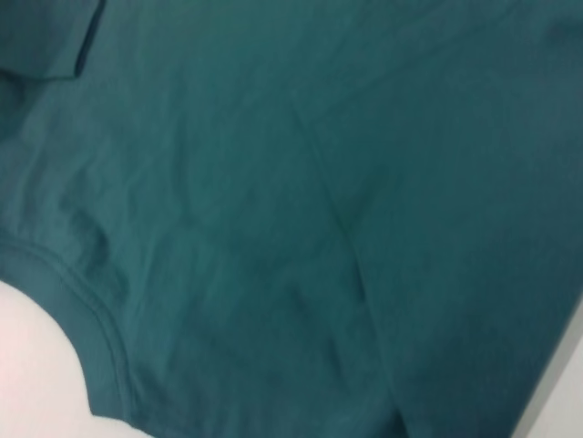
At what distance from the camera does pixel (501, 394) appear?
Depth: 0.194 meters.
Less than 0.1 meters from the camera: is that where pixel (410, 46) is? (Y/N)
N
Quick one: pixel (404, 370) nearer the lens than pixel (121, 393)? (Y/N)
Y
How far is pixel (446, 111) from where the picture was taken?
Roughly 0.238 meters from the viewpoint.
Can you tell how far pixel (387, 89) is from the camera?
The camera is 0.256 meters from pixel (387, 89).
What's the depth of pixel (218, 261) in this frame?
Depth: 0.269 meters.
Distance from pixel (446, 111) to pixel (218, 261)?
Roughly 0.126 meters.
